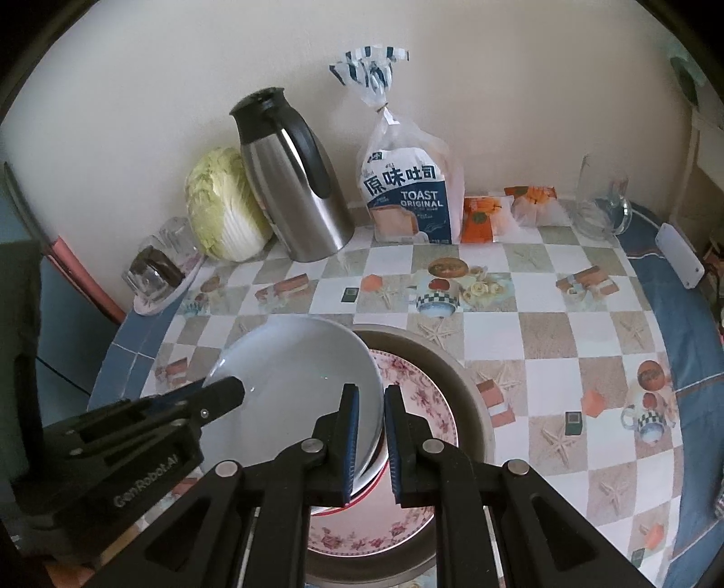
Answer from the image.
For the surface at [554, 471] and the surface at [347, 422], whose distance to the camera is larger?
Answer:
The surface at [554, 471]
Does the surface at [312, 533] lie farther from the camera than the surface at [400, 267]?
Answer:
No
the surface at [259, 255] further from lens than the surface at [559, 400]
Answer:
Yes
Depth of the surface at [264, 266] from the viewer?
Answer:
464 millimeters
Please give distance of the surface at [259, 255] from the surface at [347, 422].
Answer:
476 millimeters
Could you tell me how far apart the surface at [400, 267] and the surface at [559, 400] really are?
Answer:
260 millimeters
